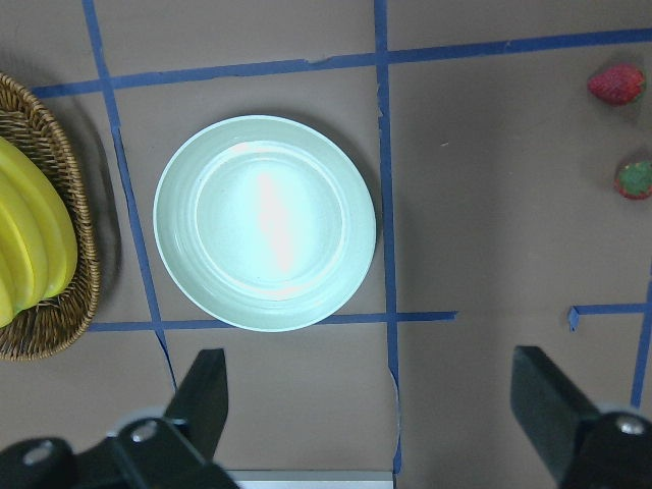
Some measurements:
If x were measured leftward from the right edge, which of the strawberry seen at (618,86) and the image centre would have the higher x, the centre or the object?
The centre
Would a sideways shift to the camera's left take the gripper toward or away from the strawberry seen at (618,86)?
Away from
